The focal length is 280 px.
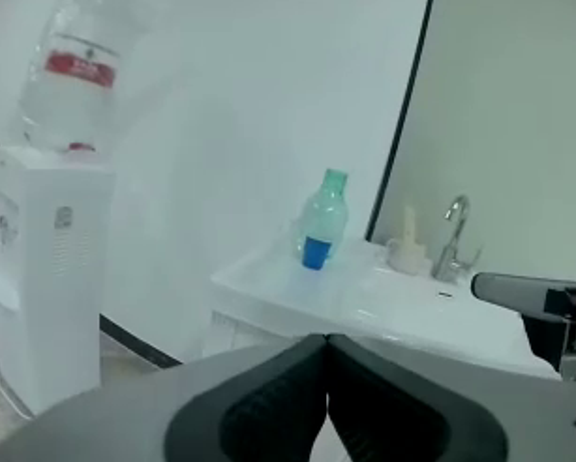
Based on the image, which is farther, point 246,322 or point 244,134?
point 244,134

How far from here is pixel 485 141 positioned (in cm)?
85.3

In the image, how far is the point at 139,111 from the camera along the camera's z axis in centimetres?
104.4

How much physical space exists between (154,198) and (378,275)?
2.849 feet

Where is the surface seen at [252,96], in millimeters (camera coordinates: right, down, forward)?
(-130, -456, 905)

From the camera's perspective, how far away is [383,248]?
0.849 m

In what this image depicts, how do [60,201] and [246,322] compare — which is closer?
[246,322]

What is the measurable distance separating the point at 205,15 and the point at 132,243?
3.150 feet

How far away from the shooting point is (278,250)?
2.397 ft

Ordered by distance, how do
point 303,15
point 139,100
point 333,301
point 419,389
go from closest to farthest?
point 419,389 < point 333,301 < point 303,15 < point 139,100

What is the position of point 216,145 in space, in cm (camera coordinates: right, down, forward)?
(-25.6, -29.7, 96.6)

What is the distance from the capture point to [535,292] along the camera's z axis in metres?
0.176

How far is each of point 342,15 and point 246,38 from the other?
1.147 ft

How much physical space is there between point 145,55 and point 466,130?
1323 mm

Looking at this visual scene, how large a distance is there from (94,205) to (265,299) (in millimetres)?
643

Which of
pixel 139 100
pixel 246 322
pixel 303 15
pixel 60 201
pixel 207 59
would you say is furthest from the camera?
pixel 139 100

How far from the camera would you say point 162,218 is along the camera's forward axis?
1.073 m

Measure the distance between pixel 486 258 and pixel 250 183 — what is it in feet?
2.983

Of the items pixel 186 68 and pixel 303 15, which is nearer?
pixel 303 15

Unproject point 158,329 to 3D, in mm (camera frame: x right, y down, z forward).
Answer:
(-554, 425, 1165)

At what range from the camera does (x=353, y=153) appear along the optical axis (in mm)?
841

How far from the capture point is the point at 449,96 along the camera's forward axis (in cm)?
86.5

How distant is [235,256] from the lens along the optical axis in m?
1.006
